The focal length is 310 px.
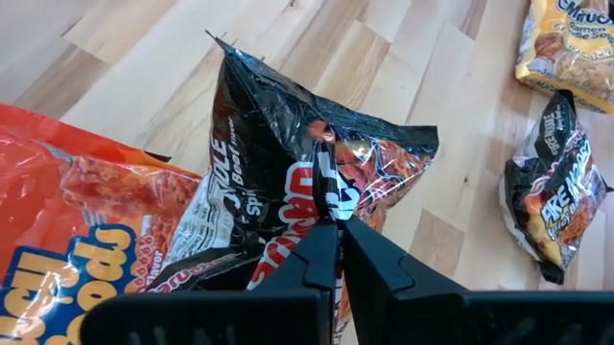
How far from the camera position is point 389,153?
0.442 ft

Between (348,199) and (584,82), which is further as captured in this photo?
(584,82)

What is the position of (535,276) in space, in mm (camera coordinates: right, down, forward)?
(206, 92, 280)

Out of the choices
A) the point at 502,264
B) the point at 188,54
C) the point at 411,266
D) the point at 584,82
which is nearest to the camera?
the point at 411,266

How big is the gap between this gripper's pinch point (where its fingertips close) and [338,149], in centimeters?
2.9

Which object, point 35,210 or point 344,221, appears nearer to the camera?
point 344,221

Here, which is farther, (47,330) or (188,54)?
(188,54)

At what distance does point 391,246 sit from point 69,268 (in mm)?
139

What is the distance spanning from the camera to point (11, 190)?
131 millimetres

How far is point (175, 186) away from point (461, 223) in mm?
235

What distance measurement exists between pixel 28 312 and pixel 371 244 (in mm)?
141

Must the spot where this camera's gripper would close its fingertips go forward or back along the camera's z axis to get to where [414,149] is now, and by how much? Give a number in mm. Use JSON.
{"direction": "forward", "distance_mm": 39}

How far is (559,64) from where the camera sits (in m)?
0.335

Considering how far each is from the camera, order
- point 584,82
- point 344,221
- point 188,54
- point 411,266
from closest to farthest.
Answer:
point 411,266, point 344,221, point 188,54, point 584,82

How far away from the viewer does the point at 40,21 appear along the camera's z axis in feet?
0.702

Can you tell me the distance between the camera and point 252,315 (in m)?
0.035

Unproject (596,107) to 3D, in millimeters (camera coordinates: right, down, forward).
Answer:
(333, -79, 358)

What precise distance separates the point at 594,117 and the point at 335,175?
1.484ft

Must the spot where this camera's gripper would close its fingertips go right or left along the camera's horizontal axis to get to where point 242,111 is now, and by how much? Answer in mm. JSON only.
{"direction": "left", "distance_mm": 32}

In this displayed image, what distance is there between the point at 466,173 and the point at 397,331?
0.896 feet

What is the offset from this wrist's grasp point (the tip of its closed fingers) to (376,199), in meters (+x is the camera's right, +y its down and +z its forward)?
(0.016, -0.010, 0.011)

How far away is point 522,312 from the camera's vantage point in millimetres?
35

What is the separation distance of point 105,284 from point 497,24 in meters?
0.474

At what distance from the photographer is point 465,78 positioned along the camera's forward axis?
1.097ft

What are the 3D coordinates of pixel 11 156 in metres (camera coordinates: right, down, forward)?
(-0.132, -0.008, 0.136)

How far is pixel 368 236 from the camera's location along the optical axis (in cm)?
8.6

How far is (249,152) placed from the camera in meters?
0.105
